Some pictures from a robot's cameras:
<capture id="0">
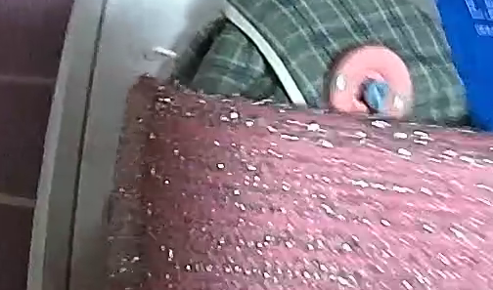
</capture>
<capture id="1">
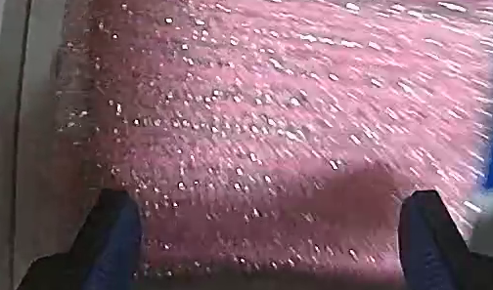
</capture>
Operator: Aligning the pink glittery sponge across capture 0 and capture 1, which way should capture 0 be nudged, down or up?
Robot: up
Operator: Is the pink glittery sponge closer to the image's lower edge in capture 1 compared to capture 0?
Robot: no
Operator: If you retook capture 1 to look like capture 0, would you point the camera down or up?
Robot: up
